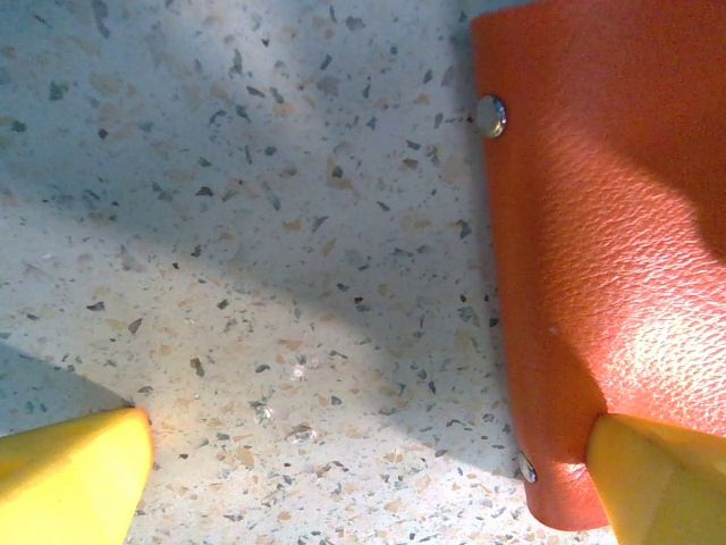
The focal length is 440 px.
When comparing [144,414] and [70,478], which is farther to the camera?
[144,414]

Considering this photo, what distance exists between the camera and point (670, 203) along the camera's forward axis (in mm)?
70

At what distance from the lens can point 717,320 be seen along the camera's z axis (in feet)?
0.262

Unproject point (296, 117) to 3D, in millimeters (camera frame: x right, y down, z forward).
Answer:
(-11, -26, 74)

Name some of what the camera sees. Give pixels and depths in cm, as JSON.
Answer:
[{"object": "card holder", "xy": [613, 250], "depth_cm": 7.2}]

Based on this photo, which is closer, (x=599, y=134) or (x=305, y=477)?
(x=599, y=134)

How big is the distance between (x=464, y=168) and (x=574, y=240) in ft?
0.073

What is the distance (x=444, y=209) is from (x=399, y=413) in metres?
0.046

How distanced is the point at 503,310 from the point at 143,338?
7.0 centimetres

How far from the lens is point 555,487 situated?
0.095 meters

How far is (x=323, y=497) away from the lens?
0.104 metres

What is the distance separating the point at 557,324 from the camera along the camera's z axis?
79 millimetres

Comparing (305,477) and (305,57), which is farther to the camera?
(305,477)

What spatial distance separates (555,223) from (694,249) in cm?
2.4

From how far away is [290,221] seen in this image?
0.262 feet

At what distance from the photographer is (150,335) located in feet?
0.281

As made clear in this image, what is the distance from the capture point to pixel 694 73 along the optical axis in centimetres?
6.2

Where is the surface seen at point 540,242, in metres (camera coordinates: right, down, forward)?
(0.030, -0.005, 0.074)
